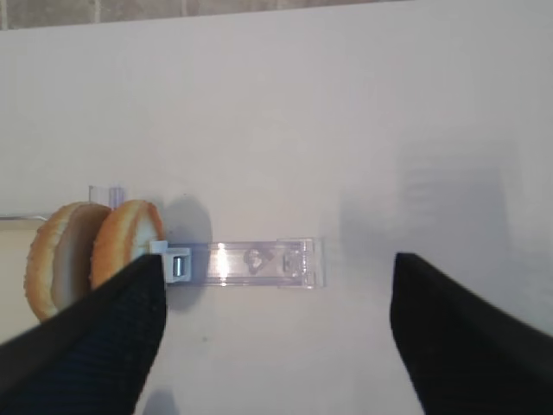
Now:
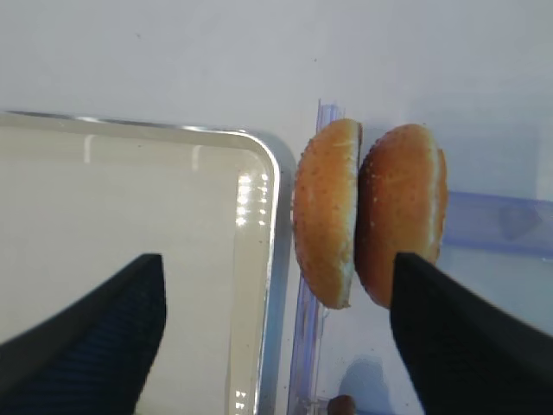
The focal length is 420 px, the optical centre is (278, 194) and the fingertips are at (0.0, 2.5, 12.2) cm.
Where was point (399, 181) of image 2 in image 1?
[100, 244]
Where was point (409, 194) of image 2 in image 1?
[101, 253]
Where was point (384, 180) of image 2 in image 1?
[95, 243]
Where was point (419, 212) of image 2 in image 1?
[107, 264]
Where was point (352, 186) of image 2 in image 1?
[51, 252]
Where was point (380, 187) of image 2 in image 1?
[92, 249]
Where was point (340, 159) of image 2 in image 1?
[47, 234]
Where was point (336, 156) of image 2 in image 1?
[46, 232]
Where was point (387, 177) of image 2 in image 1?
[96, 241]
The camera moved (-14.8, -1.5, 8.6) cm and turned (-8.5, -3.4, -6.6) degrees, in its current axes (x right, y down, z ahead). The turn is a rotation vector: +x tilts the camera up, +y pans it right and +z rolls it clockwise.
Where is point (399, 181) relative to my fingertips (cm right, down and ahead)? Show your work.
Same point in image 1: (100, 244)
Lens distortion: small
Without the rotation = (100, 244) rotated by (8.5, 3.4, 6.6) degrees = (128, 162)
Parallax in x = 128 − 399 = -271 px
Pixels from centre = 128 − 278 = -150 px
Depth = (focal length × move right − pixels from centre × move ahead) / parallax = (420 × (-14.8) − (-150) × 8.6) / (-271) = (-6216 − (-1290)) / (-271) = -4926 / (-271) = 18.2 cm
Right of the camera = (x − centre x) × depth / focal length = (399 − 278) × 18.2 / 420 = 5.2 cm
Down from the camera = (y − centre y) × depth / focal length = (181 − 194) × 18.2 / 420 = -0.6 cm
From the fingertips = (right, down, depth) − fingertips = (5.2, -0.6, 18.2) − (0.0, 2.5, 12.2) = (5.2, -3.1, 6.0) cm
Between the fingers? no
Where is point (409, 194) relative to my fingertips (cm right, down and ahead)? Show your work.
Same point in image 1: (101, 253)
Lens distortion: small
Without the rotation = (101, 253) rotated by (8.5, 3.4, 6.6) degrees = (129, 171)
Parallax in x = 129 − 409 = -280 px
Pixels from centre = 129 − 278 = -149 px
Depth = (focal length × move right − pixels from centre × move ahead) / parallax = (420 × (-14.8) − (-149) × 8.6) / (-280) = (-6216 − (-1281.4)) / (-280) = -4934.6 / (-280) = 17.6 cm
Right of the camera = (x − centre x) × depth / focal length = (409 − 278) × 17.6 / 420 = 5.5 cm
Down from the camera = (y − centre y) × depth / focal length = (194 − 194) × 17.6 / 420 = 0.0 cm
From the fingertips = (right, down, depth) − fingertips = (5.5, 0.0, 17.6) − (0.0, 2.5, 12.2) = (5.5, -2.5, 5.4) cm
Between the fingers? no
